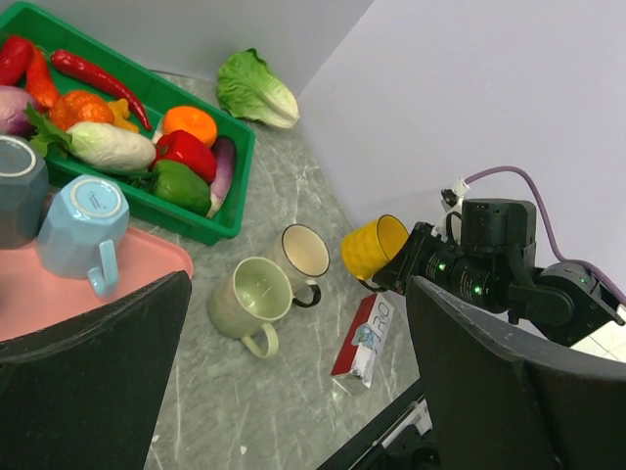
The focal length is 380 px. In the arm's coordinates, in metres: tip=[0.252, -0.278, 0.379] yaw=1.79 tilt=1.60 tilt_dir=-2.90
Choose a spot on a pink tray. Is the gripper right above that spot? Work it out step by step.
Pink tray: pixel (37, 299)
Where the gripper would land: (82, 449)
Offset right in the image ≈ -0.098 m
Offset up in the image ≈ 0.130 m
Image right, in the arm's axes = (cos(yaw), sin(yaw)) = (cos(1.79), sin(1.79)) = (-0.217, 0.976)
Image up, in the arm's axes = (-sin(yaw), cos(yaw)) = (-0.976, -0.217)
Move = offset right · image right + offset up · image up = -0.098 · (-0.217, 0.976) + 0.130 · (-0.976, -0.217) = (-0.106, -0.124) m
Target = tip + move = (0.252, -0.278) + (-0.106, -0.124) = (0.146, -0.402) m
Distance to move = √((-0.106)² + (-0.124)²) = 0.163 m
Lined up (within 0.02 m)? 0.163 ≥ 0.02, so no
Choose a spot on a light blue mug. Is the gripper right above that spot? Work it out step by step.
Light blue mug: pixel (85, 224)
Where the gripper would land: (82, 449)
Offset right in the image ≈ -0.087 m
Offset up in the image ≈ 0.167 m
Image right, in the arm's axes = (cos(yaw), sin(yaw)) = (cos(1.79), sin(1.79)) = (-0.217, 0.976)
Image up, in the arm's axes = (-sin(yaw), cos(yaw)) = (-0.976, -0.217)
Move = offset right · image right + offset up · image up = -0.087 · (-0.217, 0.976) + 0.167 · (-0.976, -0.217) = (-0.144, -0.121) m
Target = tip + move = (0.252, -0.278) + (-0.144, -0.121) = (0.108, -0.399) m
Distance to move = √((-0.144)² + (-0.121)²) = 0.188 m
Lined up (within 0.02 m)? 0.188 ≥ 0.02, so no
